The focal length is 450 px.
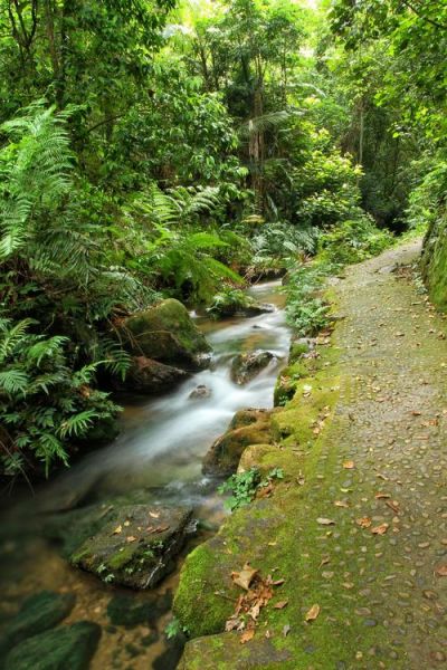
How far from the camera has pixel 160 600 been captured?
120 inches

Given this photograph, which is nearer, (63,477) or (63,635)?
(63,635)

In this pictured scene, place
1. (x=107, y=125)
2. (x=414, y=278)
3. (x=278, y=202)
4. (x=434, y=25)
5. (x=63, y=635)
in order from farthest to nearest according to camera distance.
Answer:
(x=278, y=202) > (x=414, y=278) > (x=107, y=125) > (x=434, y=25) > (x=63, y=635)

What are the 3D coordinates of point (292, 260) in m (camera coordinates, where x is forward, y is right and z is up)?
(11.62, 1.76, 1.91)

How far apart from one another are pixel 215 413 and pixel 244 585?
11.6ft

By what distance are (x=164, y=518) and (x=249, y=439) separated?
3.26 ft

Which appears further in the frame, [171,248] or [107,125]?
[171,248]

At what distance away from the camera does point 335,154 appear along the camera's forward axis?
1778 cm

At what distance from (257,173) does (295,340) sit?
10.4 m

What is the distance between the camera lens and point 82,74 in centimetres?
532

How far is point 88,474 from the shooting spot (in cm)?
464

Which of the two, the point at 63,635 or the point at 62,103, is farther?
the point at 62,103

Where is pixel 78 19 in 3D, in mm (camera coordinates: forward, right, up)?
(5027, -1607, 3506)

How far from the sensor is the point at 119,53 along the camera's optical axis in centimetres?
510

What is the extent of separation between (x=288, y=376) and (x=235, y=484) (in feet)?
6.05

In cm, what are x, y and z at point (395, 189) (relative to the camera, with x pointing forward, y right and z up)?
(2230, 845, 718)

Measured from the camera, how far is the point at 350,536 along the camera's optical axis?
2.44 m

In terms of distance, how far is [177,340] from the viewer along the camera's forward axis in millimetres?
6605

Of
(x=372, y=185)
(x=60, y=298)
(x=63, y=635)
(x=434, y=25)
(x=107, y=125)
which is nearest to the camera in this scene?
(x=63, y=635)

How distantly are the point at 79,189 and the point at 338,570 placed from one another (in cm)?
491

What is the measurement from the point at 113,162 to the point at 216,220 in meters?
8.70

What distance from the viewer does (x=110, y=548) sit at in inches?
131

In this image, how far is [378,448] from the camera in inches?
125
